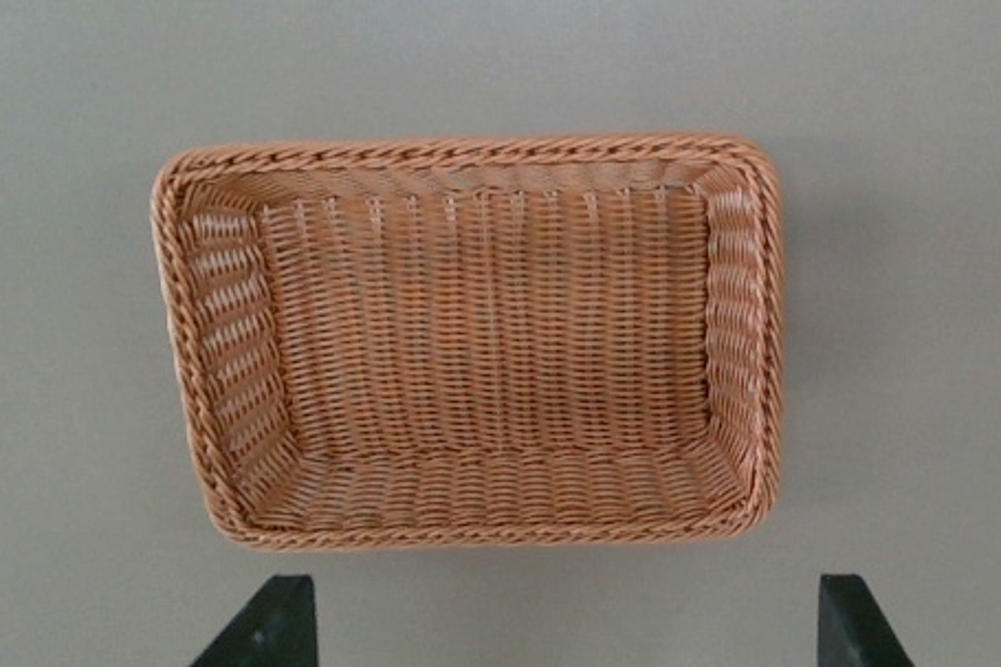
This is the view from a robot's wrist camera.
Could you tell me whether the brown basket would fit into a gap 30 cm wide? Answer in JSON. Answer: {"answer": true}
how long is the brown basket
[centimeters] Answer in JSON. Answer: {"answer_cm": 34.1}
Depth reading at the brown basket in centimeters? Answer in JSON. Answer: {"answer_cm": 53.9}
